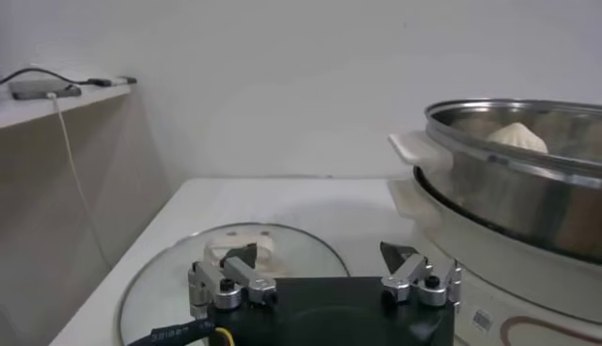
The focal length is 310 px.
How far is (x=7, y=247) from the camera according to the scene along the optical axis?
0.791 meters

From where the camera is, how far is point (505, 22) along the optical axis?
0.585 meters

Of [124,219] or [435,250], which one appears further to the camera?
[124,219]

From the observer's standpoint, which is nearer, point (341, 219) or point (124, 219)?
point (341, 219)

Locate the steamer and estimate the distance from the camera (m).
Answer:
[508, 180], 0.240 m

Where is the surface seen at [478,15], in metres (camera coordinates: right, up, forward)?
(0.332, 0.305, 0.583)

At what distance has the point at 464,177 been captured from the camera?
276mm

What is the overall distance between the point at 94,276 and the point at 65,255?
3.61 inches

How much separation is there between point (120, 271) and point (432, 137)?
1.422 feet

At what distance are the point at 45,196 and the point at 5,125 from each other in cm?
46.1

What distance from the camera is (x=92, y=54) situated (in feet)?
2.023

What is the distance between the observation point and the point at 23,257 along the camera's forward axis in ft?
2.628

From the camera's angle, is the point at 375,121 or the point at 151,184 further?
the point at 151,184

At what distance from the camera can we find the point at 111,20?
1.943 ft

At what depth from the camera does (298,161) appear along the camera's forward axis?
2.305ft

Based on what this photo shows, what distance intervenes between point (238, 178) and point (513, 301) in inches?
22.00

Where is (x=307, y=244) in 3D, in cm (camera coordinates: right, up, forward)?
(0.5, -10.5, 47.4)

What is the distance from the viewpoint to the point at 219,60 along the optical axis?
2.036ft
